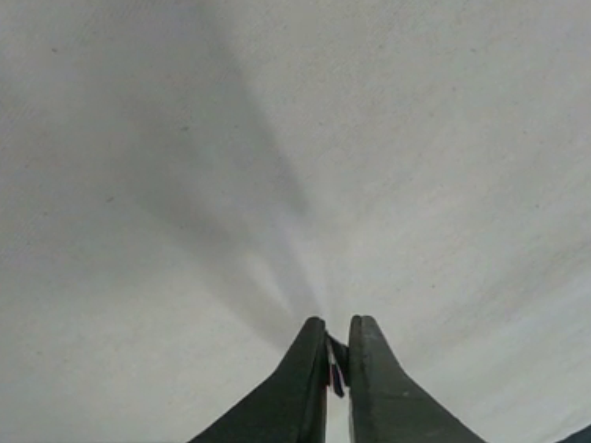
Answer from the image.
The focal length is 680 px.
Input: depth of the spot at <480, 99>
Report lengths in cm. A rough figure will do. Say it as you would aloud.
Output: Sixteen centimetres
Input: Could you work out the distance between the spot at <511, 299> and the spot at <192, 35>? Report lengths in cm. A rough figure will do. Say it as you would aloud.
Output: Fourteen centimetres
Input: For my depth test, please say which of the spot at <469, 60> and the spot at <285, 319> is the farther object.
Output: The spot at <285, 319>
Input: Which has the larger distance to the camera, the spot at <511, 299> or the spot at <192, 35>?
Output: The spot at <511, 299>
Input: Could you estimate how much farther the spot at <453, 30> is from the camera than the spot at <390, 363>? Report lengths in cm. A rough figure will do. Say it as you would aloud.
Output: Three centimetres
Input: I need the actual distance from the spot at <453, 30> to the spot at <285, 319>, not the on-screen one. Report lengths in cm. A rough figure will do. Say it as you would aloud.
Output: Nine centimetres
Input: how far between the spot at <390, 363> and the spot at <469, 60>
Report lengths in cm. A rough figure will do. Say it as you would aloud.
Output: Seven centimetres
